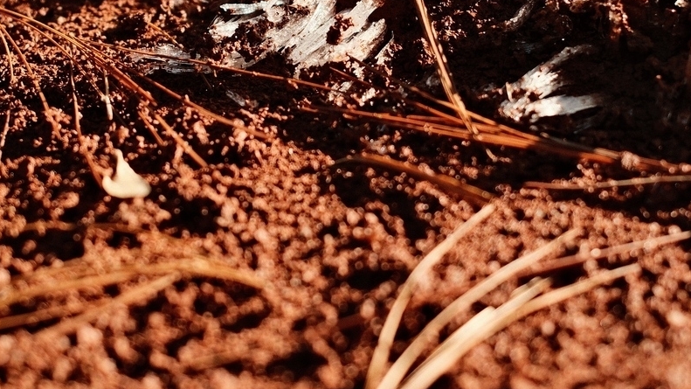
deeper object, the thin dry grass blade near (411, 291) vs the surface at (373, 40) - the surface at (373, 40)
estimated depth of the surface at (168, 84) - 11.2 inches
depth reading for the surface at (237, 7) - 11.6 inches
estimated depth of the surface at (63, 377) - 9.2 inches
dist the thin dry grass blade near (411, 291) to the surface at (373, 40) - 2.5 inches
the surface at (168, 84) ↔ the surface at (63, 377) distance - 2.9 inches
